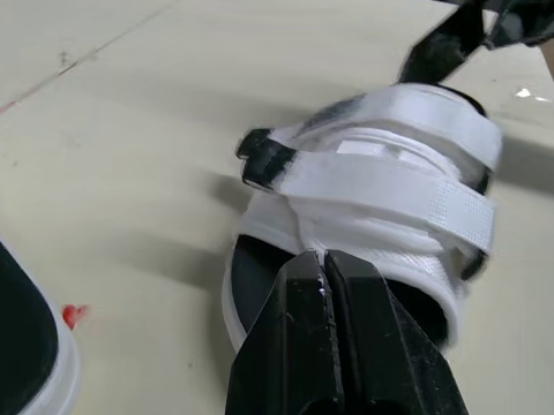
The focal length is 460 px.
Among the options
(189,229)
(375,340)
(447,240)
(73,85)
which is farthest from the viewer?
(73,85)

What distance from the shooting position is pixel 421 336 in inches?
2.65

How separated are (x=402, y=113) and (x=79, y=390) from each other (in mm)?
164

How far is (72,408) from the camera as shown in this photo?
15.1 cm

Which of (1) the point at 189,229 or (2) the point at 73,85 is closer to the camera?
(1) the point at 189,229

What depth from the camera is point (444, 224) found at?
6.29 inches

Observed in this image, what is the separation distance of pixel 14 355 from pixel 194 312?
6.9 centimetres

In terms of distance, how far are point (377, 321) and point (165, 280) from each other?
15.1 cm

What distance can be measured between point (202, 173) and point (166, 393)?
137 millimetres

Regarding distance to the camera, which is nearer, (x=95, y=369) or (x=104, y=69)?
(x=95, y=369)

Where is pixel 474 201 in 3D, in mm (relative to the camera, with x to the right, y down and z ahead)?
(74, -2, 169)

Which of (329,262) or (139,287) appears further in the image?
(139,287)

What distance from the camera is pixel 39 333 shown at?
14.8 cm

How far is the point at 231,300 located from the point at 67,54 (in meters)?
0.30

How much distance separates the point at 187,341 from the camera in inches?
7.06

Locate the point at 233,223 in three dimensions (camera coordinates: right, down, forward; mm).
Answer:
(-22, 8, 237)

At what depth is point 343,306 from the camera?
0.07 m

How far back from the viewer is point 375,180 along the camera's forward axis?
0.556ft

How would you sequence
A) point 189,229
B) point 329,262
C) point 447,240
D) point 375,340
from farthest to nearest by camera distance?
point 189,229 → point 447,240 → point 329,262 → point 375,340

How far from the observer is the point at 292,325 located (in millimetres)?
66

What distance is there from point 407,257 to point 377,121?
0.06 meters

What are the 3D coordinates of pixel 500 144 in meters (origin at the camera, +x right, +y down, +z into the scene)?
(0.101, -0.028, 0.205)

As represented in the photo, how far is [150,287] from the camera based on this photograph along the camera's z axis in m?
0.20
